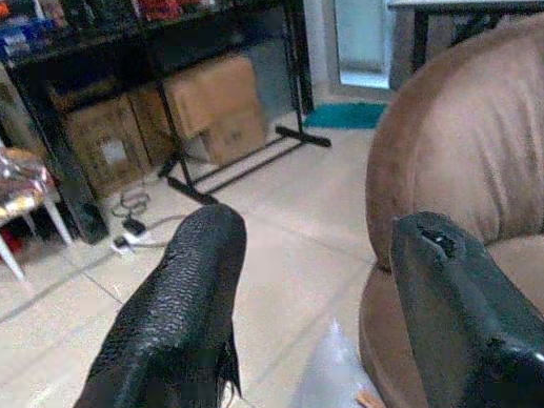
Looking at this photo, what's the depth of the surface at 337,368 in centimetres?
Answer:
Roughly 62.4cm
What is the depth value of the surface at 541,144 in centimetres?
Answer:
Roughly 71.0cm
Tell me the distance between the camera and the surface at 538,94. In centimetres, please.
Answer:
Roughly 70.0cm
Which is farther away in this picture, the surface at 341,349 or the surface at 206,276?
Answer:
The surface at 341,349
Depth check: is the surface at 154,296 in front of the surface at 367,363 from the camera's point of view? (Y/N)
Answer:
Y
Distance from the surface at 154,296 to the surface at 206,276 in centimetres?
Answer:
Roughly 0.9cm
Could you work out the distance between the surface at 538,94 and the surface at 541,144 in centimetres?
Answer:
Roughly 8.5cm
